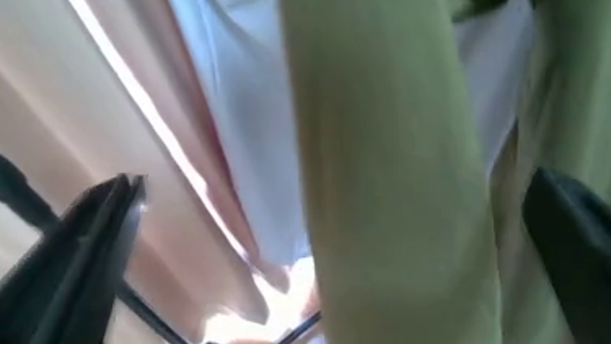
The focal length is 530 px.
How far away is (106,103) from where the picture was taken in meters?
0.697

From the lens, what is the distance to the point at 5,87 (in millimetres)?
659

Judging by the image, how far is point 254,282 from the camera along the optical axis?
1124 mm

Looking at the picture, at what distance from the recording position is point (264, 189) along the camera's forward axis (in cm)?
88.8

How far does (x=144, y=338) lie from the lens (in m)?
1.066

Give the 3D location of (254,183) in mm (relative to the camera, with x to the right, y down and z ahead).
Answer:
(-82, 19, 871)

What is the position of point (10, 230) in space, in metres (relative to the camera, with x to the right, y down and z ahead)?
(-0.428, 0.085, 0.763)

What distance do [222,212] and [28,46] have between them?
420 mm

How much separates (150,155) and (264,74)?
0.208 metres

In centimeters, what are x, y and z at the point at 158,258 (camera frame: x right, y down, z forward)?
(-27.7, 16.3, 100.0)

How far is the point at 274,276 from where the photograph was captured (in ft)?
3.852

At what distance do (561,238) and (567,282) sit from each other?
12mm

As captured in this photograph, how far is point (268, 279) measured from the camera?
3.817 ft

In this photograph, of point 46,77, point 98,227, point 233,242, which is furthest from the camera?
point 233,242

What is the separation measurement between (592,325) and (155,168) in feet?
2.410

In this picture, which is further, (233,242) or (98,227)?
(233,242)

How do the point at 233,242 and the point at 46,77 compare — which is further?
the point at 233,242

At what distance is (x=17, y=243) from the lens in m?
0.786

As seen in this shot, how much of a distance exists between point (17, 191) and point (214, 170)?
0.386m

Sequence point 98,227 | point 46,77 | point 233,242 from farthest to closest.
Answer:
point 233,242 → point 46,77 → point 98,227

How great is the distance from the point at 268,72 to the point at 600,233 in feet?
2.060

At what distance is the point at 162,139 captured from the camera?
0.775 m
